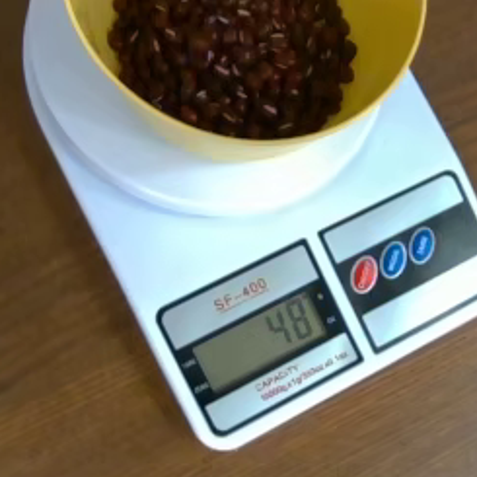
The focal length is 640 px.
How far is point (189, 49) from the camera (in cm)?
23.1
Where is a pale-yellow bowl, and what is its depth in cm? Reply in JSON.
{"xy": [376, 0], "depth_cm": 23.4}
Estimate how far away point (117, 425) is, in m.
0.26
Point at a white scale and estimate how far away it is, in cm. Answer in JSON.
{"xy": [306, 259], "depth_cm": 25.7}
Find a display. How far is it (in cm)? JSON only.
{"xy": [232, 355], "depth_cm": 25.0}
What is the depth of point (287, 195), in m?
0.25
